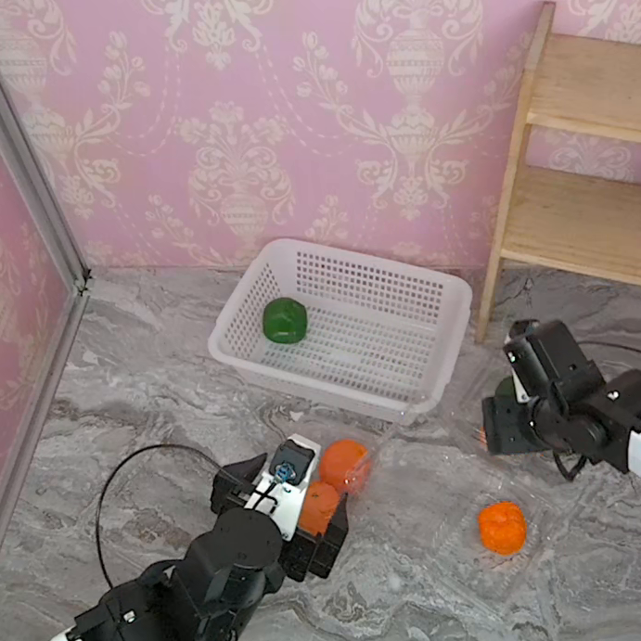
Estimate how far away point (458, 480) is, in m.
0.981
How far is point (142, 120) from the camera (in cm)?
103.0
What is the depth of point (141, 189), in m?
1.124
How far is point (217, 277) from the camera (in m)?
1.224
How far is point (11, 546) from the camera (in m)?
0.914
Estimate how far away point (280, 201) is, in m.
1.148
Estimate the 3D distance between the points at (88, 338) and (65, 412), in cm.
14.4
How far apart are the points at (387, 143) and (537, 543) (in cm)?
62.2
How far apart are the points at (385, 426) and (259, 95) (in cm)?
51.8
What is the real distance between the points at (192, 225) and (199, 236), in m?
0.023
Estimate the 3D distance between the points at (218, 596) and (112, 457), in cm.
52.8
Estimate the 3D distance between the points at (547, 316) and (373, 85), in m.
0.481
